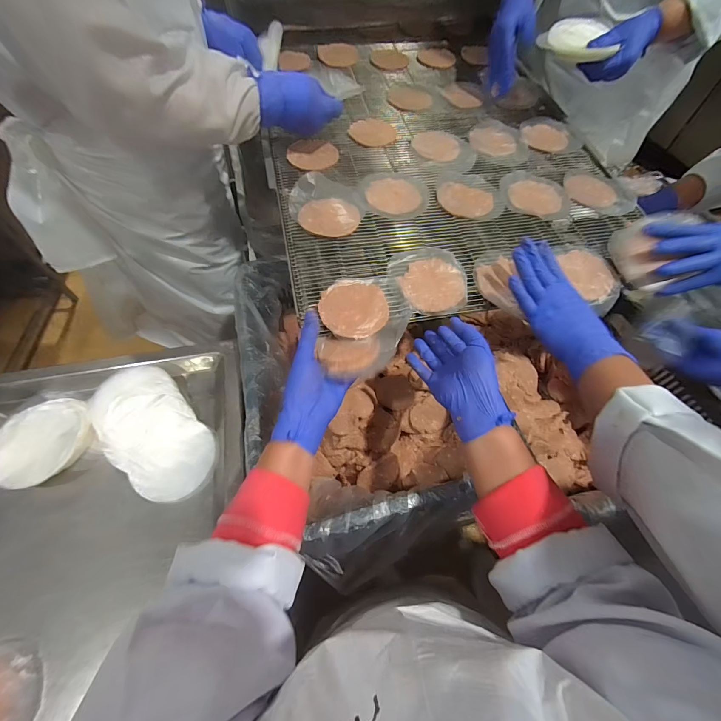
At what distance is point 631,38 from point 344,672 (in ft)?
3.156

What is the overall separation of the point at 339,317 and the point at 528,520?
29.6 cm

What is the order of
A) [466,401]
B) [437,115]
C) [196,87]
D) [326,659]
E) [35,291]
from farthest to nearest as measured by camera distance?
[35,291], [437,115], [196,87], [466,401], [326,659]

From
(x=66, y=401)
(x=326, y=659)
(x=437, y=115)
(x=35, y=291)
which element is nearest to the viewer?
(x=326, y=659)

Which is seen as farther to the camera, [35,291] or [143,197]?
[35,291]

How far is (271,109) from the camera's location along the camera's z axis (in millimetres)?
489

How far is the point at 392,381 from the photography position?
57.8cm

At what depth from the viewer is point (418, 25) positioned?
80.6 cm

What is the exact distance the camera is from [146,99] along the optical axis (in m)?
0.385

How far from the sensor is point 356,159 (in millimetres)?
586

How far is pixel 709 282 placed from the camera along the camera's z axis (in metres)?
0.457

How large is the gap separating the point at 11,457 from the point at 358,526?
0.504 m

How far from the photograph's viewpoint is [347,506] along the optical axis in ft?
1.409

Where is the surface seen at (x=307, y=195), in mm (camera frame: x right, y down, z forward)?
(-82, -257, 515)

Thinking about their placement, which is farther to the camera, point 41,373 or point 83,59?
point 41,373

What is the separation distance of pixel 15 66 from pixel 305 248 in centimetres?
37.6

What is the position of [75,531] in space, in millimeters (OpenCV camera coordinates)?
(-400, 239, 463)

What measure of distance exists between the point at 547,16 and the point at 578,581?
3.490 ft

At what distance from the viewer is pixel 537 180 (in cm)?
57.4

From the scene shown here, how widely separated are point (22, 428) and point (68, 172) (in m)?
0.410

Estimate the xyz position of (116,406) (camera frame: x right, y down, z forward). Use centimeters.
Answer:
(-38.8, 7.3, 52.5)

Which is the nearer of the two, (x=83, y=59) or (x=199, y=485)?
(x=83, y=59)

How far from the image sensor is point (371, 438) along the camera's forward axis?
53.6 cm
